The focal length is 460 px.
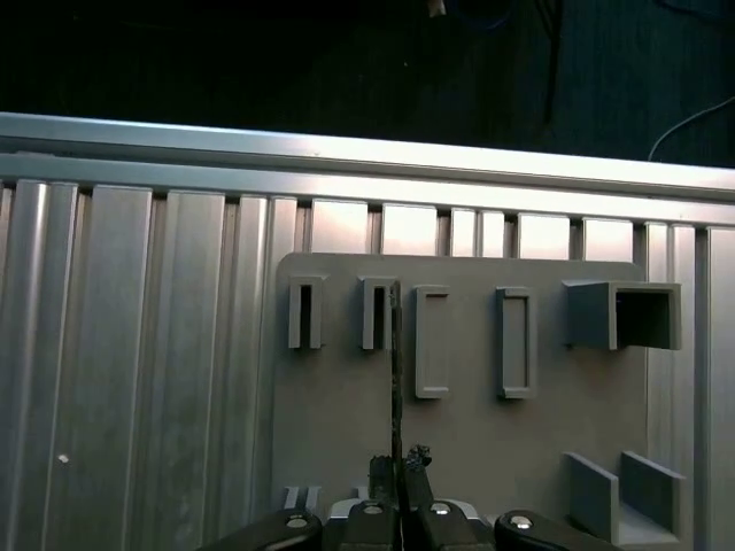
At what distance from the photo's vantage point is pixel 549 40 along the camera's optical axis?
1038 mm

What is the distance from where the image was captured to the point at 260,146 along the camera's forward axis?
25.0 centimetres

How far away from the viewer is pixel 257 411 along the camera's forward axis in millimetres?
242

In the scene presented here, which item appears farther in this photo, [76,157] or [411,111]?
[411,111]

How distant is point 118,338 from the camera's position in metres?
0.239

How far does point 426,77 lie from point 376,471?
3.606 ft

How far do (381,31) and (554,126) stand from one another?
18.87 inches

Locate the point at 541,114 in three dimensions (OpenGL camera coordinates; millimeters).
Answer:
(431, 411, -1110)

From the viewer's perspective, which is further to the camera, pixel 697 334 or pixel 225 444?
pixel 697 334

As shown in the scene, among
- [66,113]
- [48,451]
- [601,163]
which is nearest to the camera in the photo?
[48,451]

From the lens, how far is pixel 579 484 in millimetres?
237

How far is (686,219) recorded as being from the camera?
27.1cm

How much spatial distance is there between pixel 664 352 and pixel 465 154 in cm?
16.4

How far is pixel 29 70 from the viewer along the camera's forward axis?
1.019 meters

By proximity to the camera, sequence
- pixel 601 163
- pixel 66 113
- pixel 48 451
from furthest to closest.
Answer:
pixel 66 113 > pixel 601 163 > pixel 48 451

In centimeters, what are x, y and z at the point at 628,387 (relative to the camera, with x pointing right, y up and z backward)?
(14.8, -6.0, -25.5)

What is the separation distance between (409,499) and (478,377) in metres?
0.137

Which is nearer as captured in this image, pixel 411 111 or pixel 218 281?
pixel 218 281

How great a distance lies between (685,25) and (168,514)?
1.539 metres

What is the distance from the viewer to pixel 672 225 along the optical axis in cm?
27.1

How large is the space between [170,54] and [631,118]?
113.0 cm

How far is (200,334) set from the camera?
242 mm

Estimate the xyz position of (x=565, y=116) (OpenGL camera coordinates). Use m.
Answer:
(0.493, 0.408, -1.116)
